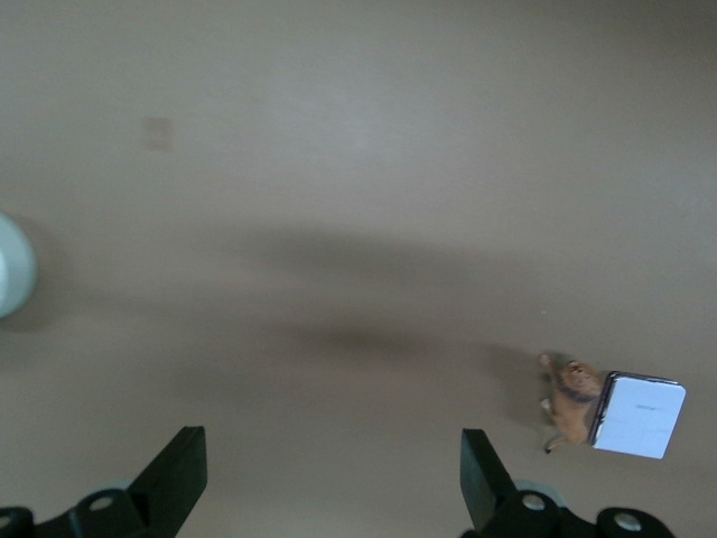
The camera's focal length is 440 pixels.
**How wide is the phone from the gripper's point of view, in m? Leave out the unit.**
0.083

